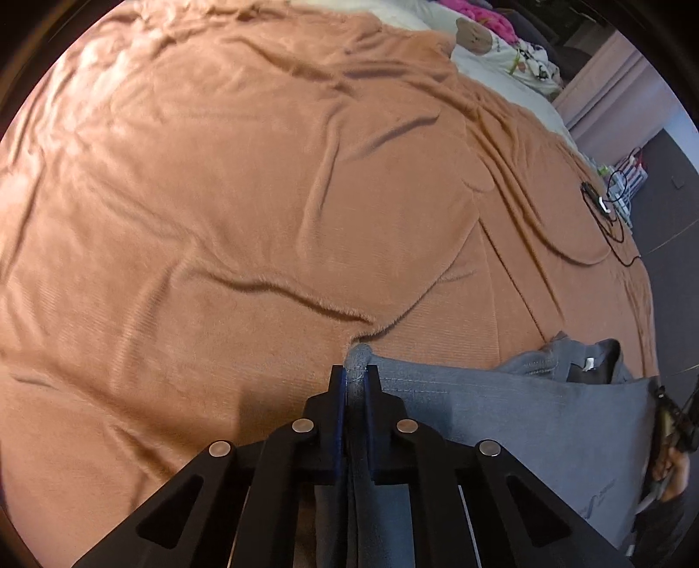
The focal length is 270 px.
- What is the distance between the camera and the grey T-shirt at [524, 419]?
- around 134 mm
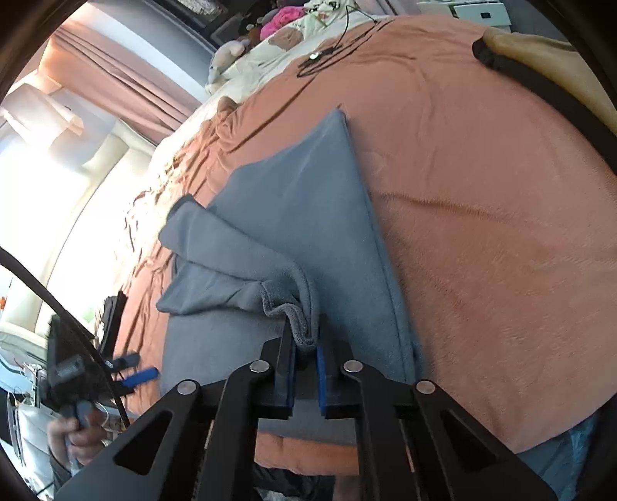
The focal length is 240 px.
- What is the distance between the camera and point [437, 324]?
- around 124 mm
